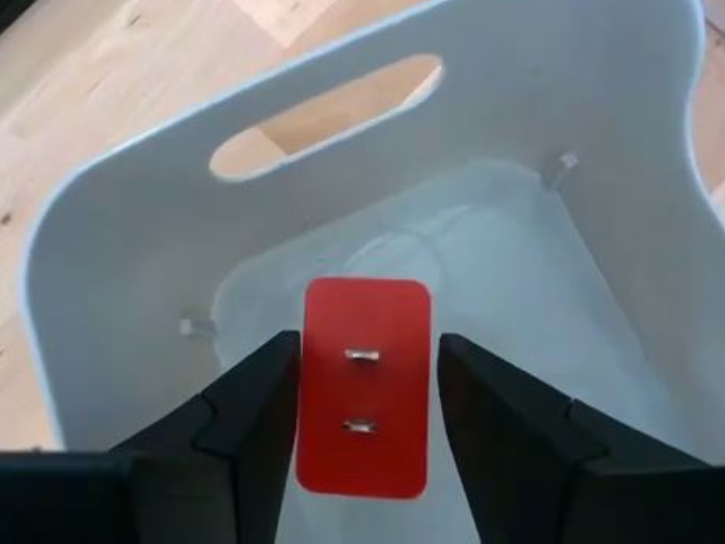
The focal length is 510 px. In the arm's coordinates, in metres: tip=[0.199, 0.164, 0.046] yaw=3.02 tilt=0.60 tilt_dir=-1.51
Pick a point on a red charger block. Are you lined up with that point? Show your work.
Red charger block: at (366, 333)
Where the gripper would land, going straight down: (366, 354)
Offset right in the picture ≈ 0.000 m
Offset up in the picture ≈ 0.004 m
Picture right, in the arm's axes = (cos(yaw), sin(yaw)) = (cos(3.02), sin(3.02)) = (-0.993, 0.121)
Picture up, in the arm's axes = (-sin(yaw), cos(yaw)) = (-0.121, -0.993)
Move = offset right × picture right + offset up × picture up = 0.000 × (-0.993, 0.121) + 0.004 × (-0.121, -0.993) = (0.000, -0.004) m
Target = tip + move = (0.199, 0.164) + (0.000, -0.004) = (0.199, 0.160) m
Length of the move = √(0.000² + (-0.004)²) = 0.004 m
Lined up (within 0.02 m)? 0.004 < 0.02, so yes
